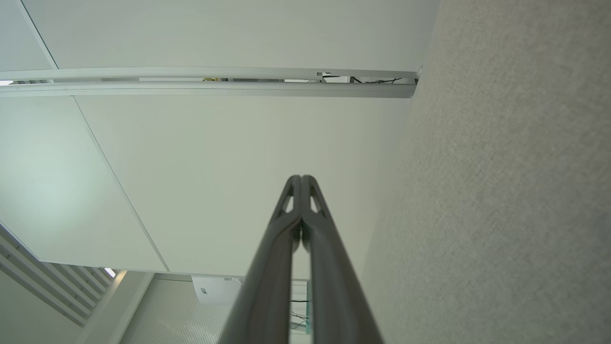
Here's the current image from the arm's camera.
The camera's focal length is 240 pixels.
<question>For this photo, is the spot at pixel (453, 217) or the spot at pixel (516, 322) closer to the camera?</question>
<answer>The spot at pixel (516, 322) is closer.</answer>
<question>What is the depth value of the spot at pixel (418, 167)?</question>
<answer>Looks like 306mm.</answer>
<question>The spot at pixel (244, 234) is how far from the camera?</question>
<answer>That's 1041mm.</answer>
